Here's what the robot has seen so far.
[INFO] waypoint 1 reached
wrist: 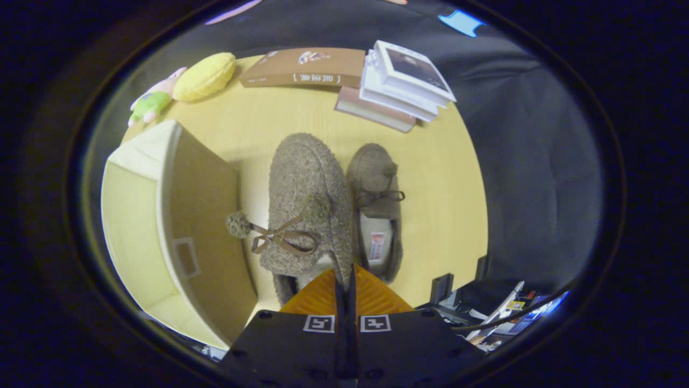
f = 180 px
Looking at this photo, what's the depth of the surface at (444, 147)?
Approximately 36.9 cm.

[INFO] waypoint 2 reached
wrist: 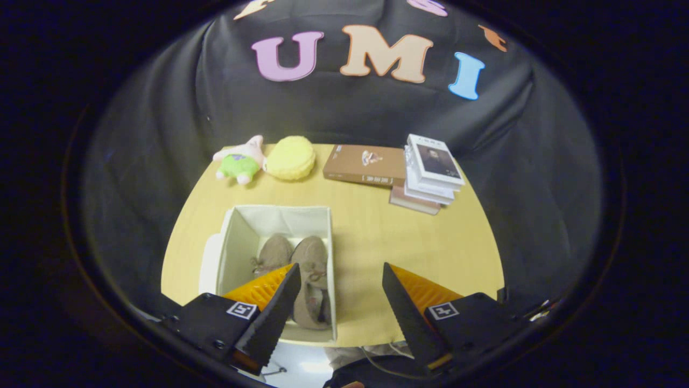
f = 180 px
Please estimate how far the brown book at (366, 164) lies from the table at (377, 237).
Approximately 27.0 cm.

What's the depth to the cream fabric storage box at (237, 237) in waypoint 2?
Approximately 31.0 cm.

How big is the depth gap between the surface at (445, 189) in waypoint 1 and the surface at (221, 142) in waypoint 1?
Approximately 10.3 cm.

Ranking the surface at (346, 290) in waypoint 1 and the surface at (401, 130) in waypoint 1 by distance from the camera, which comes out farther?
The surface at (401, 130) in waypoint 1.

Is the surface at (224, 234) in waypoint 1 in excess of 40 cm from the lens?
Nope.

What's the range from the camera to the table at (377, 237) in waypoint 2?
Approximately 46.4 cm.

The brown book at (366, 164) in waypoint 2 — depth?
Approximately 56.6 cm.

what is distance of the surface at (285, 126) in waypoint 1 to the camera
Approximately 28.3 cm.

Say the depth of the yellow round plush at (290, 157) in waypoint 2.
Approximately 51.9 cm.

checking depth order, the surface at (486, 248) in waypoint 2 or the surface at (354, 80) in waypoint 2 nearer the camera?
The surface at (486, 248) in waypoint 2.

